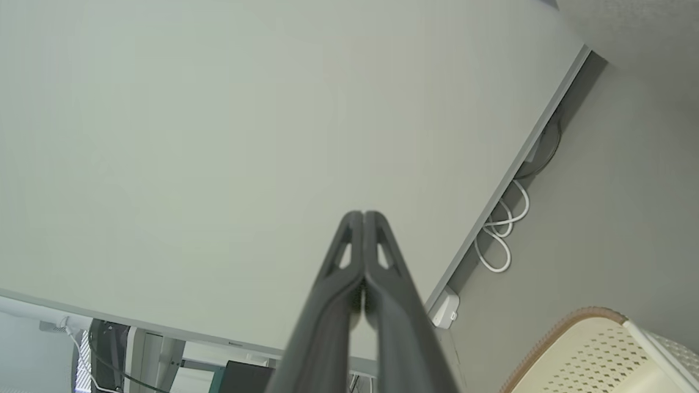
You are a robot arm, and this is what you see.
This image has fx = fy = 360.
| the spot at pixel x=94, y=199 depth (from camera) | 0.691 meters |
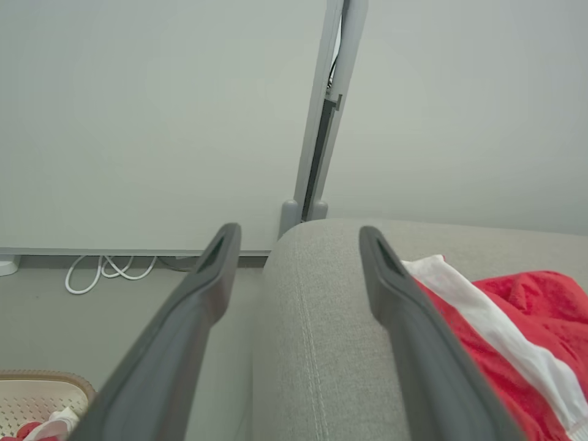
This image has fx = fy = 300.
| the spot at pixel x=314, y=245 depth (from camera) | 0.420 meters |
